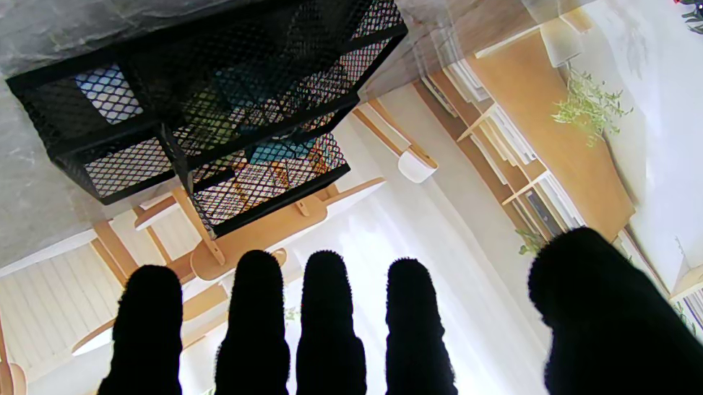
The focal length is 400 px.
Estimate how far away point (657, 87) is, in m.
0.714
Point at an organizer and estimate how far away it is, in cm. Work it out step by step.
Pixel: (248, 140)
Endpoints: (195, 20), (259, 217)
Size in the image = sqrt((259 - 195)^2 + (217 - 20)^2) = 207 px
Actual size ≈ 11.2 cm
Distance = focal length * actual size / size in the image = 400 * 11.2 / 207 = 21.6 cm
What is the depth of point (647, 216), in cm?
65.6
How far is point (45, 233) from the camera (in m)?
0.396
